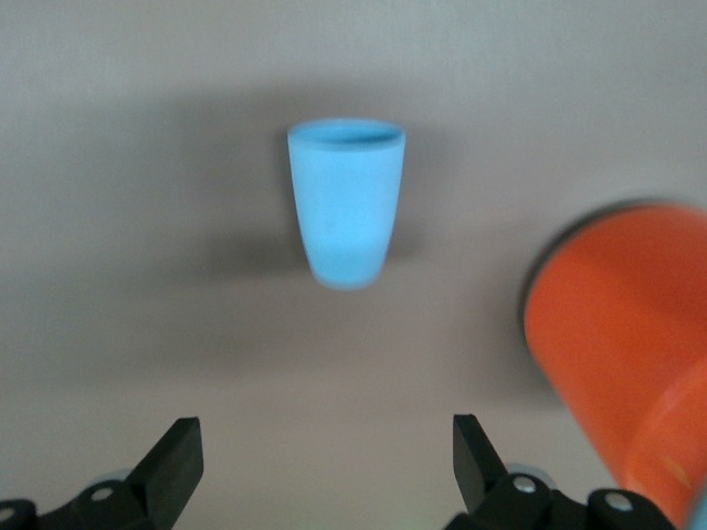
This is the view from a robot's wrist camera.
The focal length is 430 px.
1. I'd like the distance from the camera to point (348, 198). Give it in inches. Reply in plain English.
Estimated at 10.7 inches.
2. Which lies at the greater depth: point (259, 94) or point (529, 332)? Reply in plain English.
Point (529, 332) is further.
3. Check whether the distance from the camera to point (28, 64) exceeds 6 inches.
Yep
